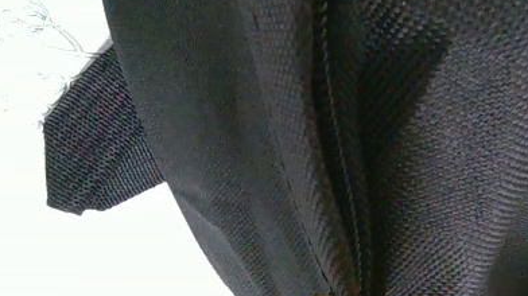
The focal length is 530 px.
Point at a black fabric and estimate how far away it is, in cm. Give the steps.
Location: (100, 163)
Edge pixels: (67, 92), (111, 206)
Size in pixels = √((111 − 67)² + (206 − 92)²) = 122 px
Physical size ≈ 4.1 cm
Distance = focal length × physical size ÷ size in pixels = 530 × 4.1 ÷ 122 = 17.8 cm
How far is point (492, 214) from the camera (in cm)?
9.9
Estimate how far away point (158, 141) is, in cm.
15.1
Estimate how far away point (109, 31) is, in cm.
16.1
